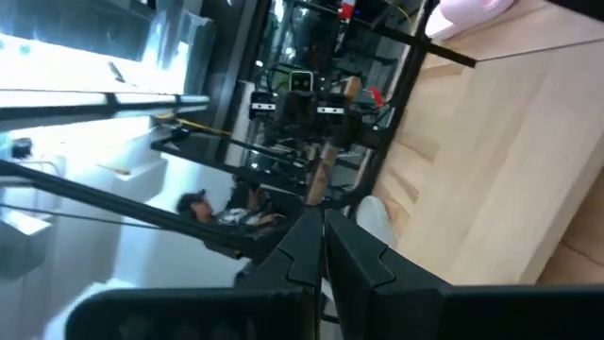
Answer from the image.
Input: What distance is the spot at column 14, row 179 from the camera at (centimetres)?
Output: 74.4 centimetres
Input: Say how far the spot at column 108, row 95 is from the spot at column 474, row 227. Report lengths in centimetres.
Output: 266.8 centimetres
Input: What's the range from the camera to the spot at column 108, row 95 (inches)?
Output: 91.1 inches
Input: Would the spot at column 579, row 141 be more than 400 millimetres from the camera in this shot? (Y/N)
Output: N
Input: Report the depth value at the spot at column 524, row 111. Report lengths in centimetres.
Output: 26.5 centimetres
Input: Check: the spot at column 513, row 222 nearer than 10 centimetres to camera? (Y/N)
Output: N
